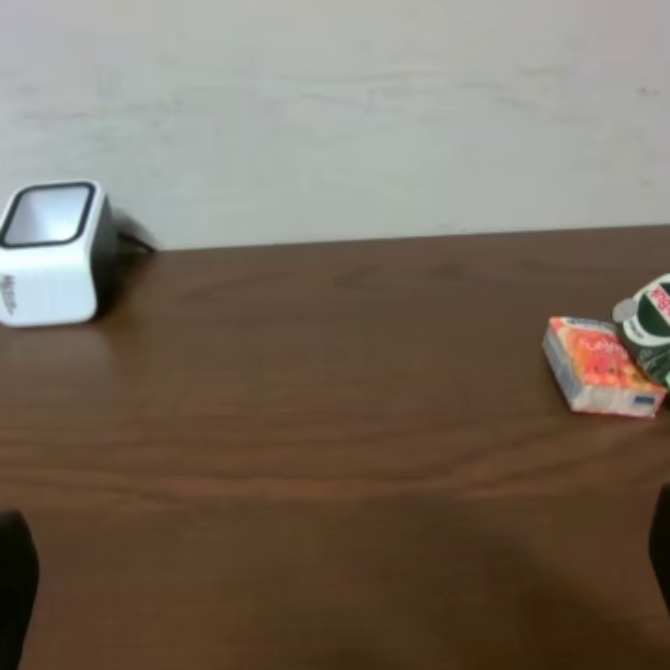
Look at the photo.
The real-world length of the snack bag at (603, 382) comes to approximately 3.1 inches.
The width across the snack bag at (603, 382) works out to 1.9 inches.
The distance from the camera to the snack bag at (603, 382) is 13.9 inches.
